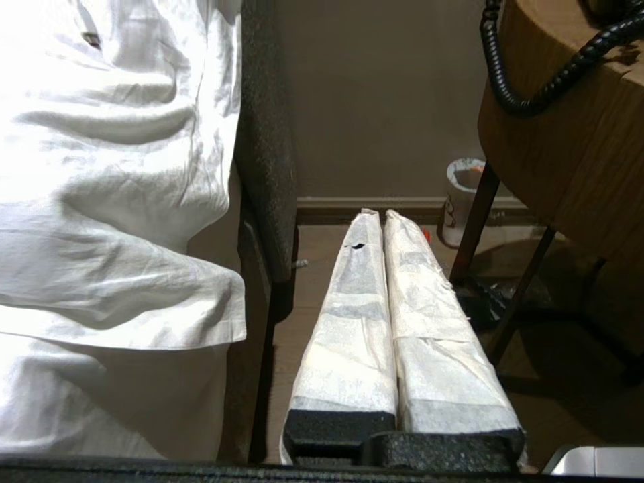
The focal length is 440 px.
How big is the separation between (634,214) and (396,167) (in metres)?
0.597

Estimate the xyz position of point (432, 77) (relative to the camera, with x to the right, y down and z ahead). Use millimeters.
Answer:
(192, -284, 736)

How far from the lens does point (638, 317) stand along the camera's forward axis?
80.4cm

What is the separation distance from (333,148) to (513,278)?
478mm

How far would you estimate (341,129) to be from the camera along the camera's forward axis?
2.731 feet

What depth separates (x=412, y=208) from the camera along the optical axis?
98.9 cm

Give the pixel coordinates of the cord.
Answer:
(526,106)

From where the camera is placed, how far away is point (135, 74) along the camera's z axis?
309mm

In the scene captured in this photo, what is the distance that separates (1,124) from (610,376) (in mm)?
905

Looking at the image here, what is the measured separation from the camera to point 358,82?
74.8cm

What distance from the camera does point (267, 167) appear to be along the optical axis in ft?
1.939

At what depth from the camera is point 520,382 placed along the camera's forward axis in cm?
74.5

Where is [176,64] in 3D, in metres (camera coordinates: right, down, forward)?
(-0.119, -0.146, 0.359)

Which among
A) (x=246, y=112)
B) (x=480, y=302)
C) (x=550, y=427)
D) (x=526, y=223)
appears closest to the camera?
(x=246, y=112)

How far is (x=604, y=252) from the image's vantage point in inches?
14.71

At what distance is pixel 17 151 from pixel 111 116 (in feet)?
0.205

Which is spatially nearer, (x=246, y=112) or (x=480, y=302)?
(x=246, y=112)

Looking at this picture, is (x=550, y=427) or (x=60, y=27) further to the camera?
(x=550, y=427)
